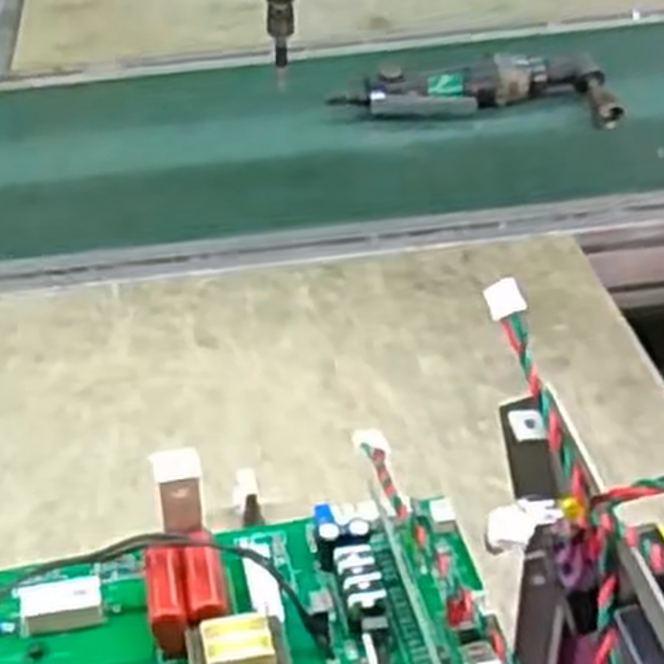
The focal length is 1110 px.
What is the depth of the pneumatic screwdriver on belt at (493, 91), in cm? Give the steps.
Edge pixels: (329, 98), (624, 112)
True size ≈ 25.7 cm
Size in pixels = √((624 - 329)² + (112 - 98)²) = 295 px
Distance = focal length · true size / size in pixels = 1110 · 25.7 / 295 = 96.7 cm
